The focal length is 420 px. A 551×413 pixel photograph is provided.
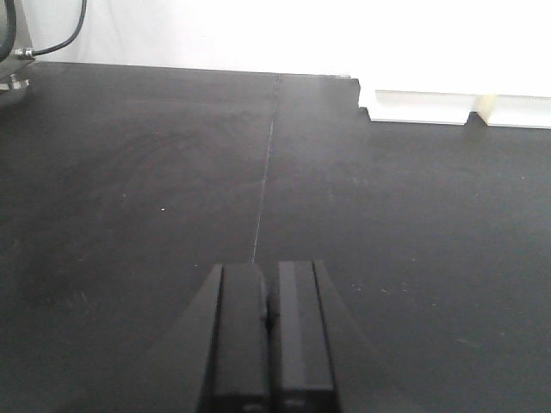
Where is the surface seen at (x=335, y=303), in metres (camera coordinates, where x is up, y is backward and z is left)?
(-0.025, -0.095, -0.015)

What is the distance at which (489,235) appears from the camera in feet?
1.27

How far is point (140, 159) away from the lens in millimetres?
486

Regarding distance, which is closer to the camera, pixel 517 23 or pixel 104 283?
pixel 104 283

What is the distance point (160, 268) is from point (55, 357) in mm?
95

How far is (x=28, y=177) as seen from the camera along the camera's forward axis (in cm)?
44.7

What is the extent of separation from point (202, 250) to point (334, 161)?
20.6 cm

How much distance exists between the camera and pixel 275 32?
0.75m

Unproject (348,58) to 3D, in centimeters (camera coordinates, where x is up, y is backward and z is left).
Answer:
(23.2, -76.0, -14.5)

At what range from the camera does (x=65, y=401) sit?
24.5 cm

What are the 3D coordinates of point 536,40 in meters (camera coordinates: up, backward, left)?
(0.242, -0.703, -0.441)

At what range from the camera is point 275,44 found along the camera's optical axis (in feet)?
2.49

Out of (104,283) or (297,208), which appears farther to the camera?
(297,208)

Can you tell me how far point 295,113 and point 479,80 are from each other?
24.1 centimetres

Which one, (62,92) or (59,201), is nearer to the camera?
(59,201)

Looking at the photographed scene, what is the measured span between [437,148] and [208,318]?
19.64 inches

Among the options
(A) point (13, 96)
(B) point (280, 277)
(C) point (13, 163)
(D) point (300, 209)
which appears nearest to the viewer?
(B) point (280, 277)

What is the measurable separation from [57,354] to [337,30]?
0.65 meters

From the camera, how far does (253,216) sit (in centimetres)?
39.9

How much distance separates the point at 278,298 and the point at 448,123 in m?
0.56

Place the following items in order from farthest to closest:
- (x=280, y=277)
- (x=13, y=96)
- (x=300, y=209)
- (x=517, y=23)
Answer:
(x=517, y=23) > (x=13, y=96) > (x=300, y=209) > (x=280, y=277)

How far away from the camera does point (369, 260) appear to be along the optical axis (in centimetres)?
35.3

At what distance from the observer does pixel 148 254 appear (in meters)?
0.35
